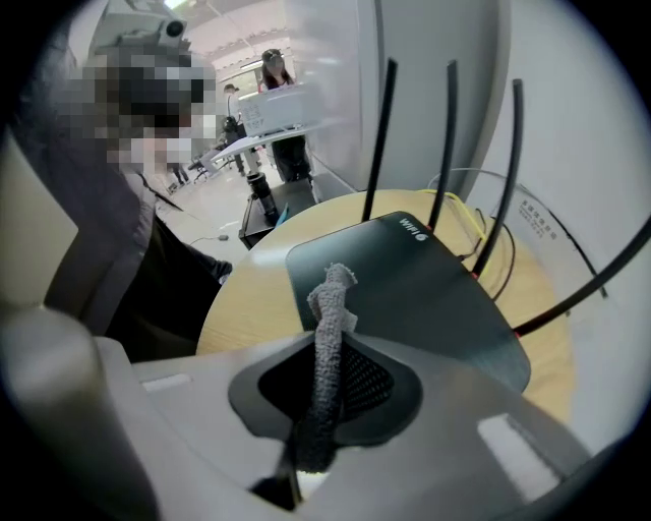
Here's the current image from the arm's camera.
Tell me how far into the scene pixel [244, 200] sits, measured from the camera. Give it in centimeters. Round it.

196 cm

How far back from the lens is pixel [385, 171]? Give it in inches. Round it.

14 in

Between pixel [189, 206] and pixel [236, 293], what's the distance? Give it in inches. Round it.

133 in

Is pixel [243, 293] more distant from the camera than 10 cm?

yes

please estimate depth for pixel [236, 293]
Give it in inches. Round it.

8 in

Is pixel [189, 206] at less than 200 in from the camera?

yes

